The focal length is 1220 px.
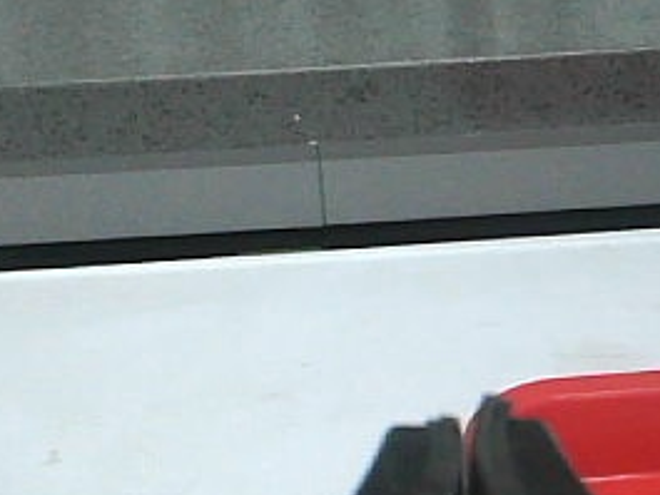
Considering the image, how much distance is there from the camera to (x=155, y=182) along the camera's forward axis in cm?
63.4

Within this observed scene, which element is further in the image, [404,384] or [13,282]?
[13,282]

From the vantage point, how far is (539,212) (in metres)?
0.635

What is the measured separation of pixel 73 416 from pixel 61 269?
5.76 inches

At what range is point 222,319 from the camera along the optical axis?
22.85 inches

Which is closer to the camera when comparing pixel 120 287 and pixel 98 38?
pixel 120 287

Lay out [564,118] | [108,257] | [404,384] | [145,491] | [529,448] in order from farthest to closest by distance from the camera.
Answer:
[108,257]
[564,118]
[404,384]
[145,491]
[529,448]

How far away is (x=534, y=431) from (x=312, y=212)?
1.731ft

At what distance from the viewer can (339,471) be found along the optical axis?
461 millimetres

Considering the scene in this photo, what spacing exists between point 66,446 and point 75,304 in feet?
0.409

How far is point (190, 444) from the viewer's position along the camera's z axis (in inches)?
19.23

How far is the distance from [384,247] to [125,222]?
0.440 ft

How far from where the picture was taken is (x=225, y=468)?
1.542 ft

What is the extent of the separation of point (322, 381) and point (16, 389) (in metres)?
0.131

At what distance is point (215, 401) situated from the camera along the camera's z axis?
515 mm

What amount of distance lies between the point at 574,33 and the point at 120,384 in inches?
11.25

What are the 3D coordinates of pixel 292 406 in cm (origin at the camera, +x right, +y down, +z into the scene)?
(-1.5, 6.5, 50.5)

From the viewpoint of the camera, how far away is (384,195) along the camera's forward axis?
24.89 inches

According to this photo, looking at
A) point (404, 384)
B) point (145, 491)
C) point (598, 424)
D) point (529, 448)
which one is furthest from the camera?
point (404, 384)

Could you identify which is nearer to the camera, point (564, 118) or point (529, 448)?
point (529, 448)

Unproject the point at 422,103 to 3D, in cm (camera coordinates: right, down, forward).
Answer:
(4.6, -7.2, 60.4)

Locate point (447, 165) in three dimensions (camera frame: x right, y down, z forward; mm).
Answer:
(60, -42, 623)

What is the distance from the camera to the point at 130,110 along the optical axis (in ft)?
2.016
